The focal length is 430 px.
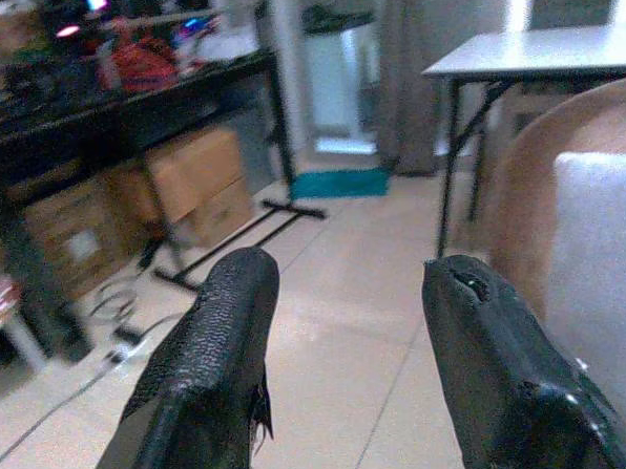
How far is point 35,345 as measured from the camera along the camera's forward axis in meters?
1.247

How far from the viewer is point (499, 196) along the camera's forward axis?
0.633 meters

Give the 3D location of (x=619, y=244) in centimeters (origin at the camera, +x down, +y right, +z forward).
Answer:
(0.9, 26.3, 36.6)

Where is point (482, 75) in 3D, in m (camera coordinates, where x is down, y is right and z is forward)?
(-0.352, 0.374, 0.947)

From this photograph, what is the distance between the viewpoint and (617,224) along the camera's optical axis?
366mm

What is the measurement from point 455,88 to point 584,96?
31.6cm

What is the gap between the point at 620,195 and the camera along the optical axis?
0.363m

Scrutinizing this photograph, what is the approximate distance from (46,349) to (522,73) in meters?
1.476

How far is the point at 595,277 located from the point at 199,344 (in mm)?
427

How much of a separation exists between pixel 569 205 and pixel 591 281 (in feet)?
0.243

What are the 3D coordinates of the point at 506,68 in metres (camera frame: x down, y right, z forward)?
(-0.358, 0.418, 0.925)

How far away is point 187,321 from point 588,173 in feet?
1.394

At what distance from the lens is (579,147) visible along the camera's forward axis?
0.650 m

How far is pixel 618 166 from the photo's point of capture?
14.49 inches

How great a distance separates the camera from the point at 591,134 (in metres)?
0.665

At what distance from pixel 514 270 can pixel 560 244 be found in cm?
16.7

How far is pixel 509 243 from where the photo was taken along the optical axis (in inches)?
23.13

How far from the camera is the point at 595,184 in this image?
383 mm
